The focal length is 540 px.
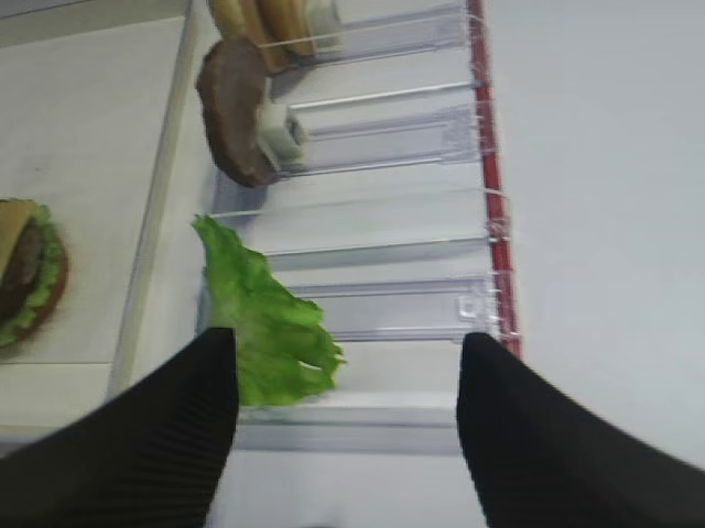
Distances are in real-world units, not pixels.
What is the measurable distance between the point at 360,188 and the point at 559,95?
0.14 m

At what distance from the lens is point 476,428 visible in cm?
10.7

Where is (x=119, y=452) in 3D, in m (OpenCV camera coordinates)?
(-0.030, 0.026, 0.068)

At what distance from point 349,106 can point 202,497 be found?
0.33 metres

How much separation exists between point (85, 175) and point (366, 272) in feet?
0.80

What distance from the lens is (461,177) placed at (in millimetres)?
342

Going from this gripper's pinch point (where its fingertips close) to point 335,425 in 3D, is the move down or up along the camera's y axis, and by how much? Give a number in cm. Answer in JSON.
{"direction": "down", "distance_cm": 7.3}

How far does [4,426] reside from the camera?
13.48 inches

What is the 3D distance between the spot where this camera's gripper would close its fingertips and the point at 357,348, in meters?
0.19

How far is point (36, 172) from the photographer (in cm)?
43.3

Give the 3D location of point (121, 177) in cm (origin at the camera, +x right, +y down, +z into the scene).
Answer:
(-17.7, -5.3, 40.8)

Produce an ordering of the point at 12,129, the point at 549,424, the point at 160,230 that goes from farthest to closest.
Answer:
the point at 12,129 > the point at 160,230 > the point at 549,424

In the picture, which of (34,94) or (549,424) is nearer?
(549,424)

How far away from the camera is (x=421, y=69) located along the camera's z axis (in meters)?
0.39

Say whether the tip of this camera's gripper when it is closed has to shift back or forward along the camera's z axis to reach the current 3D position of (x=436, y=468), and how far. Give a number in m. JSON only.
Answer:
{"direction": "forward", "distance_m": 0.152}

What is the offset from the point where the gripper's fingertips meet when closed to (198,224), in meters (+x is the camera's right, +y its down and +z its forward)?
(-0.077, -0.036, 0.144)

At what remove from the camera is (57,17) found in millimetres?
493

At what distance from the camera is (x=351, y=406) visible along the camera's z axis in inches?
11.72

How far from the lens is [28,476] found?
61mm

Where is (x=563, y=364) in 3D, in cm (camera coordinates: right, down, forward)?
(10.8, 6.1, 28.1)

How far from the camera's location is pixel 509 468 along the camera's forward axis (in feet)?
0.29

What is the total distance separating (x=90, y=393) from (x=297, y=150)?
0.20m

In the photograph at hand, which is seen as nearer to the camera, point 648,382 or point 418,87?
point 648,382

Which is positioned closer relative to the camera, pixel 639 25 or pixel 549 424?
pixel 549 424

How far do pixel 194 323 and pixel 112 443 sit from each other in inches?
11.09

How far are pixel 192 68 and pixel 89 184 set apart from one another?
12.4 cm

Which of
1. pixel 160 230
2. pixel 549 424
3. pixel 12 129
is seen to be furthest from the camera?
pixel 12 129
